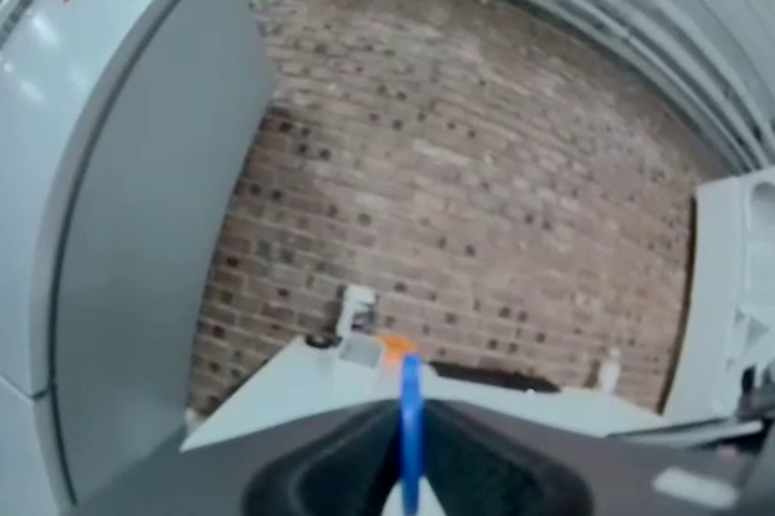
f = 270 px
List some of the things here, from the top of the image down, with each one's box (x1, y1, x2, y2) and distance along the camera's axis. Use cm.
1. orange object: [377, 335, 418, 366], 74.7 cm
2. white bottle: [598, 348, 621, 395], 87.4 cm

